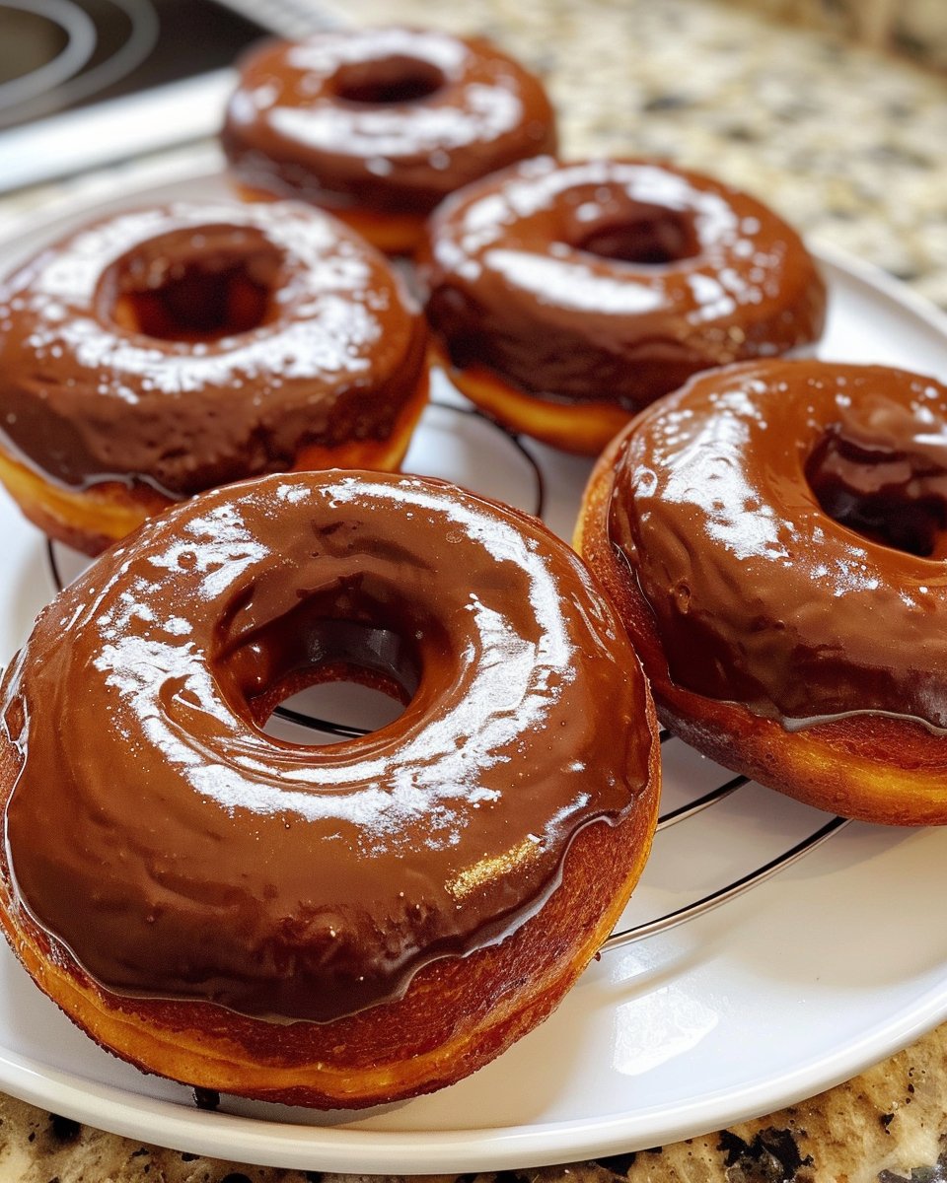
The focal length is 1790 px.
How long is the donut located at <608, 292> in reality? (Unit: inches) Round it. approx. 3 inches
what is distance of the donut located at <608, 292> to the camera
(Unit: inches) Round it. approx. 15 inches
